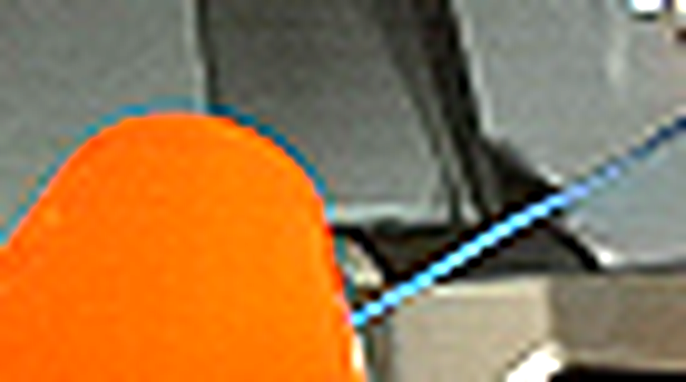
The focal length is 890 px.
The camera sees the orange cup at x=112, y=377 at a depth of 9.7 centimetres.
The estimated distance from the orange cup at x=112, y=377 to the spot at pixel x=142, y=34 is 39.5 centimetres.
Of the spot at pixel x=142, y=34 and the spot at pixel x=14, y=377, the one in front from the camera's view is the spot at pixel x=14, y=377.
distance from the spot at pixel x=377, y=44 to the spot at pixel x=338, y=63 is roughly 3.4 centimetres
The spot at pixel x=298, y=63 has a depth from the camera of 55.0 centimetres.
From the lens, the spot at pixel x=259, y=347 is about 11.2 centimetres away.
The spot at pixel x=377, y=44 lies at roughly 58.3 centimetres from the camera.
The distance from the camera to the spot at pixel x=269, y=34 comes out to 53.6 centimetres.
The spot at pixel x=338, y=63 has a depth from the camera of 56.6 centimetres.
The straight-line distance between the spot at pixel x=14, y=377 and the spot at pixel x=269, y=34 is 45.5 centimetres.
